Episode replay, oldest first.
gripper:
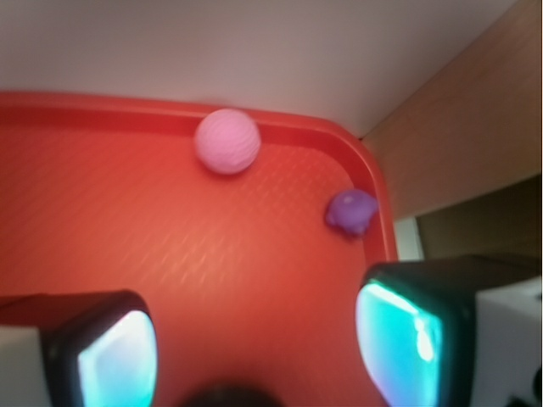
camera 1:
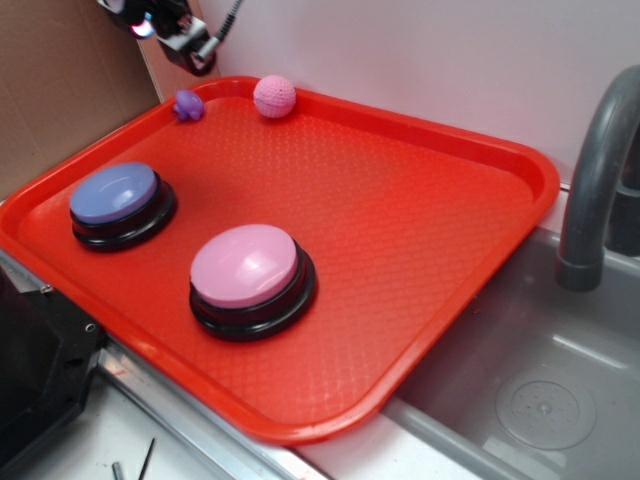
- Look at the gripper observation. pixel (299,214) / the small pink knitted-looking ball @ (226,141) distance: 7 cm.
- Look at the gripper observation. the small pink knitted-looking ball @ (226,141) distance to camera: 17 cm.
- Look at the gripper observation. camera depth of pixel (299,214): 20 cm.
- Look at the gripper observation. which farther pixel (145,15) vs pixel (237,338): Pixel (237,338).
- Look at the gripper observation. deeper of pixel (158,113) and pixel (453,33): Pixel (158,113).
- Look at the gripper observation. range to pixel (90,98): 17 cm.
